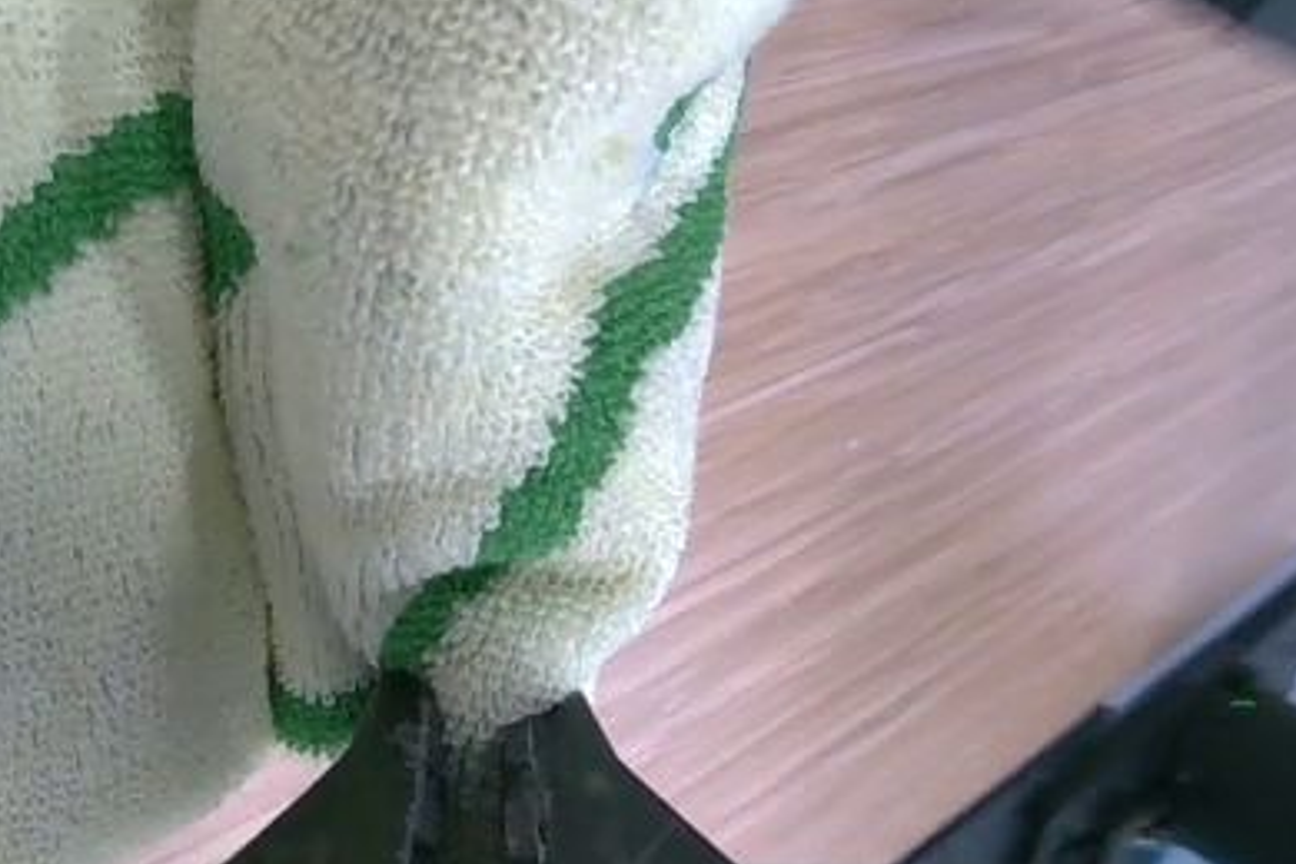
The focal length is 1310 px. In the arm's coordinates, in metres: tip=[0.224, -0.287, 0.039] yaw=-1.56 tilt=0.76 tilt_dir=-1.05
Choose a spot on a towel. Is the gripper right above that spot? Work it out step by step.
Towel: at (88, 187)
Where the gripper would land: (363, 580)
Offset right in the image: about -0.028 m
Offset up in the image: about 0.057 m
Image right, in the arm's axes = (cos(yaw), sin(yaw)) = (cos(-1.56), sin(-1.56)) = (0.011, -1.000)
Image up, in the arm's axes = (-sin(yaw), cos(yaw)) = (1.000, 0.011)
Move = offset right * image right + offset up * image up = -0.028 * (0.011, -1.000) + 0.057 * (1.000, 0.011) = (0.057, 0.029) m
Goal = tip + move = (0.224, -0.287) + (0.057, 0.029) = (0.281, -0.258) m
Distance to move = sqrt(0.057^2 + 0.029^2) = 0.064 m
Lined up (within 0.02 m)? 0.064 >= 0.02, so no
